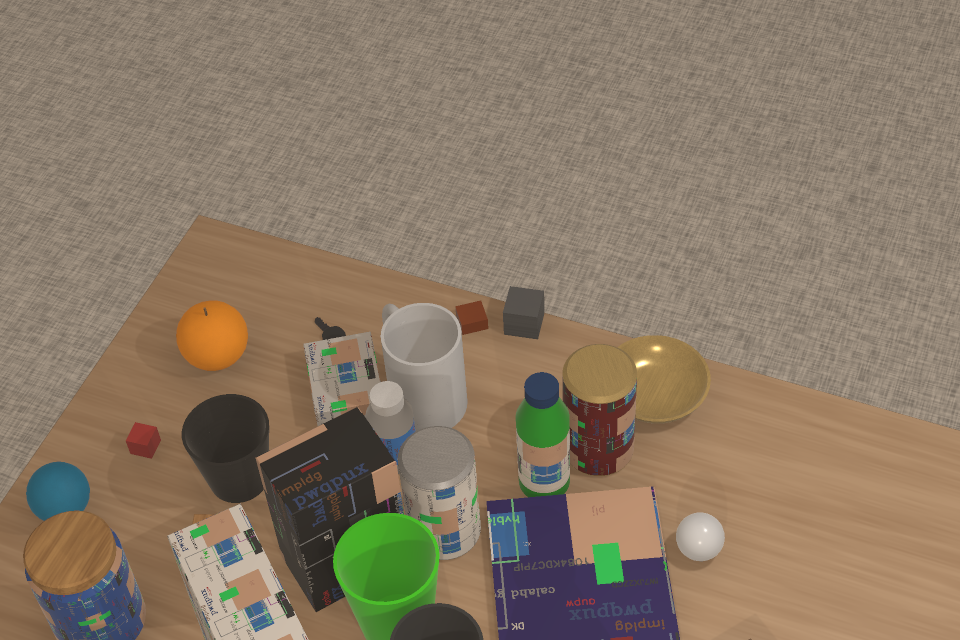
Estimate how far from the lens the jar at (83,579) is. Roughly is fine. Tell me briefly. Maybe 4 feet.
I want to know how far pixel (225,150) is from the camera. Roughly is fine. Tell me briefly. Depth: 9 feet.
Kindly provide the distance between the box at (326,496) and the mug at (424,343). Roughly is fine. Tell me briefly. Close to 1 foot.
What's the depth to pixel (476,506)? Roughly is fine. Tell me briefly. Close to 5 feet.
